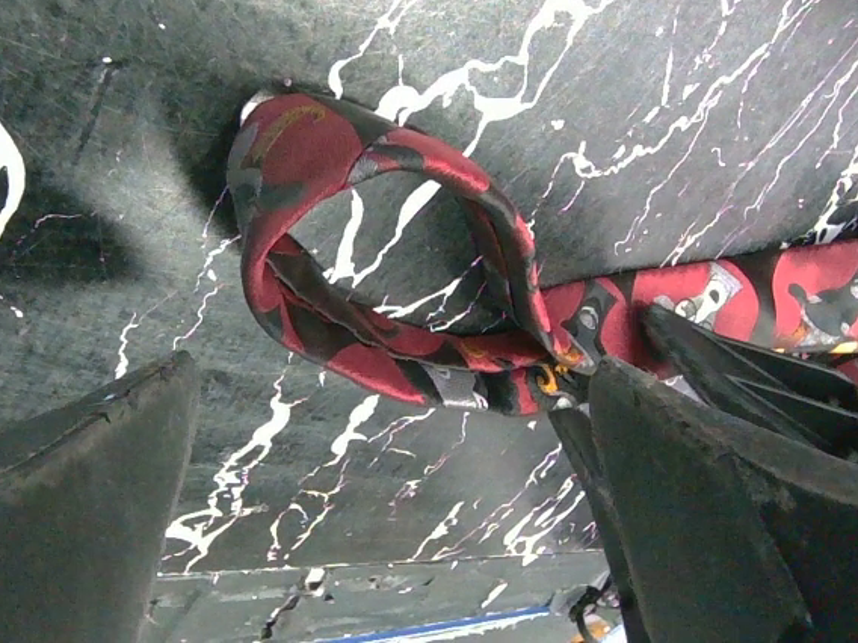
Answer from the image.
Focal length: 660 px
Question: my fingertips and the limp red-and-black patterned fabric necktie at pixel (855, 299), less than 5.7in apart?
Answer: No.

